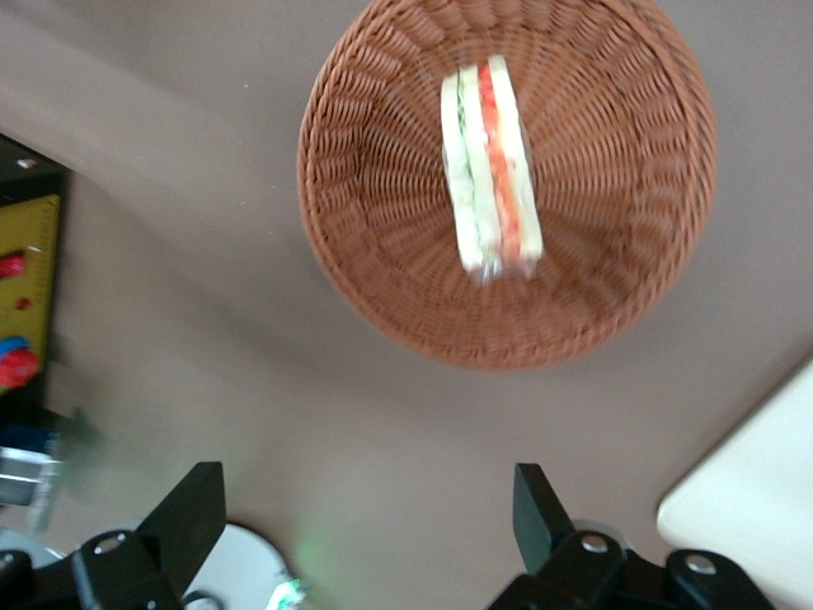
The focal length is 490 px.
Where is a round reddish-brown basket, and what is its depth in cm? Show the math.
Location: (605, 75)
Edges: (300, 184), (713, 184)
Size in pixels = 713 - 300 = 413 px
True size ~ 29.1 cm
Depth = focal length * true size / size in pixels = 490 * 29.1 / 413 = 34.5 cm
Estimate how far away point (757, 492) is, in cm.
47.9
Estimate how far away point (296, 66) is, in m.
0.399
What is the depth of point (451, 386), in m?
0.499
